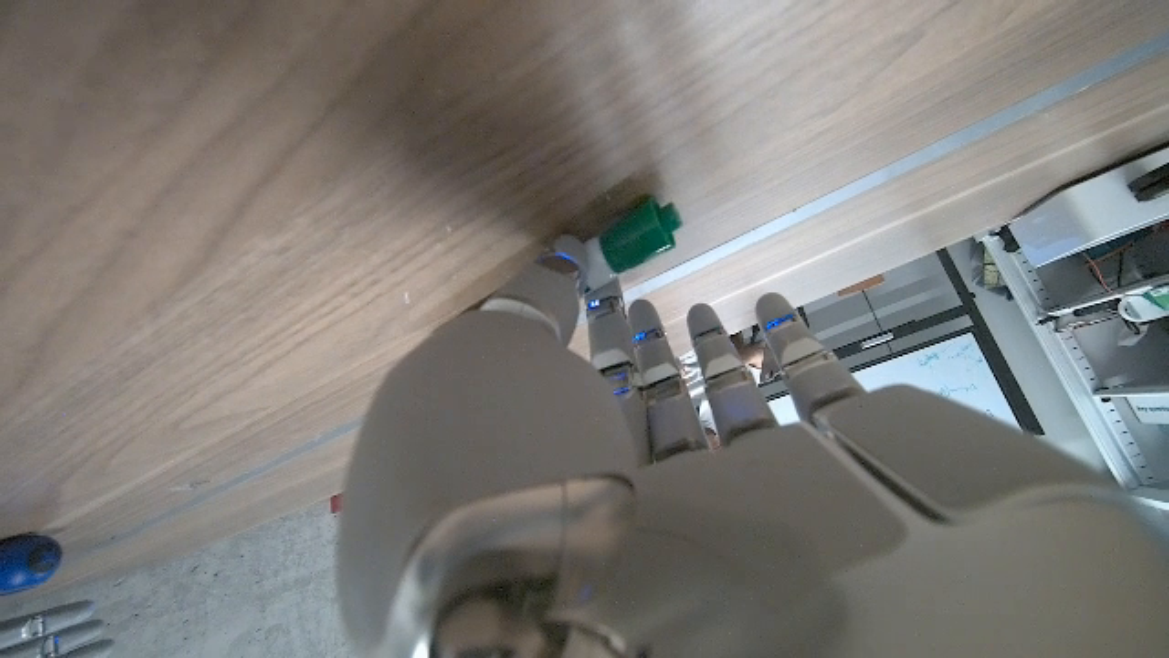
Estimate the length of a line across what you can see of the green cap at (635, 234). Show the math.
Real size ≈ 2.7 cm
Opposite edges: (603, 250), (677, 214)
Size in pixels = sqrt((677 - 603)^2 + (250 - 214)^2) = 82 px
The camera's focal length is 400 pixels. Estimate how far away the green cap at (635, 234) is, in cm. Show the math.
Distance from the camera = focal length * real size / size in pixels = 400 * 2.7 / 82 = 13.2 cm
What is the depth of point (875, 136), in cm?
15.5
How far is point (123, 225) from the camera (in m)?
0.088
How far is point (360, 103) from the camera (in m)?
0.080
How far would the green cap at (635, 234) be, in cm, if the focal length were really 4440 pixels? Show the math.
Distance from the camera = focal length * real size / size in pixels = 4440 * 2.7 / 82 = 146.2 cm
